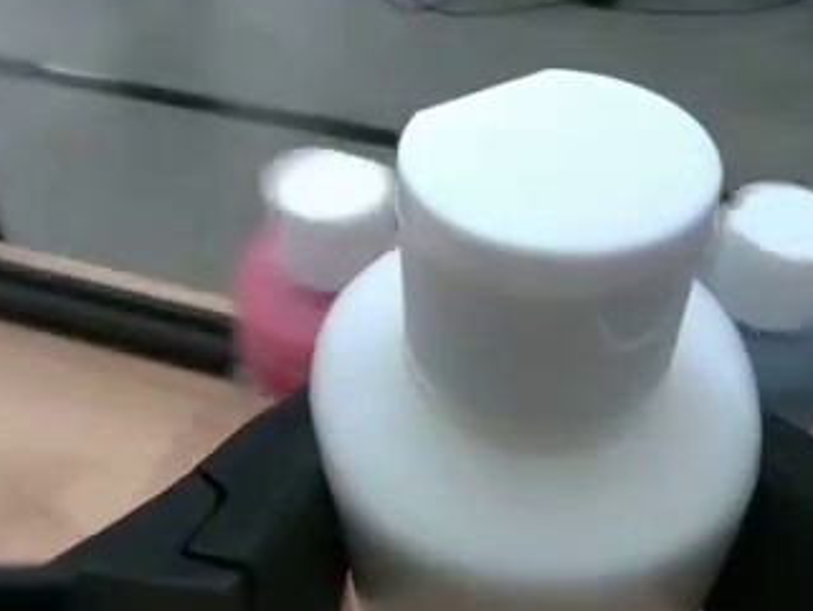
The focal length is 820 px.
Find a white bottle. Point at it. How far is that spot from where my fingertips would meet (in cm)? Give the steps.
Where the fingertips would meet: at (516, 405), depth: about 10.9 cm
White bottle: at (543, 389), depth: about 7.1 cm
Forward = object depth - fingertip depth = 7.1 - 10.9 = -3.8 cm
Right of the fingertips: about -0.1 cm
Down from the fingertips: about -0.8 cm
Total distance = sqrt(forward^2 + right^2 + down^2) = sqrt((-3.8)^2 + (-0.1)^2 + (-0.8)^2) = 3.9 cm
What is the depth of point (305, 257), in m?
0.182
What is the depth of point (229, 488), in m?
0.071
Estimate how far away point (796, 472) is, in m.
0.075
